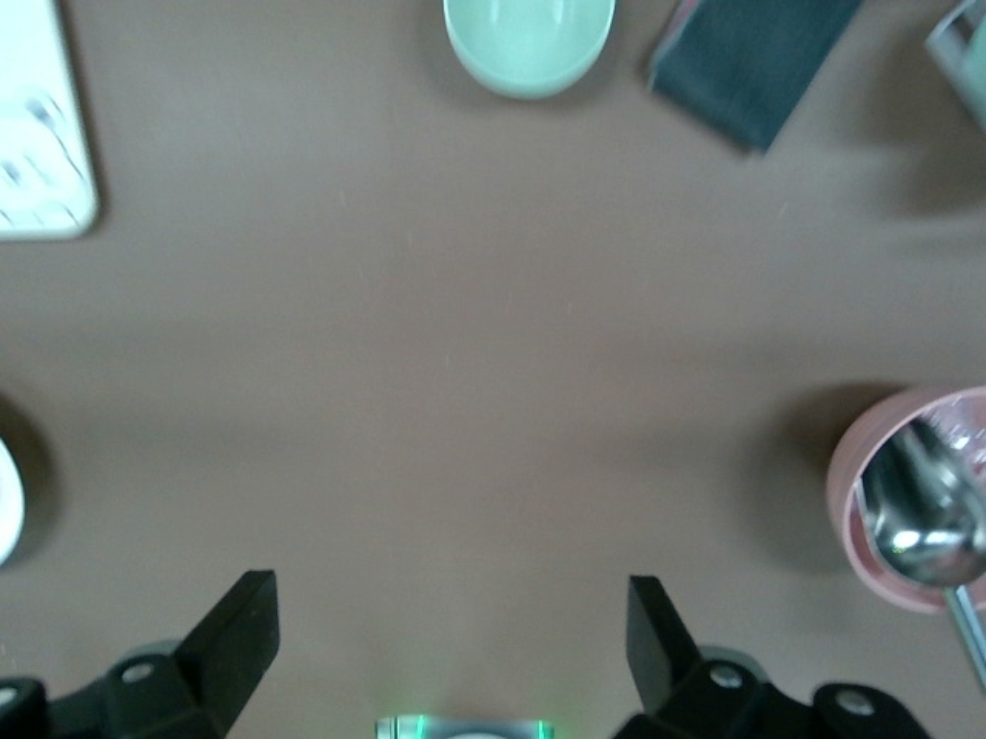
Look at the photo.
How far forward must the end effector still travel before its fingertips draw even with the green bowl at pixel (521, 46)?
33.3 centimeters
Quick one: lateral offset from the jaws to the green bowl?
3.3 centimeters right
Figure out if the end effector must move up or down in its own image frame to point at the green bowl.
up
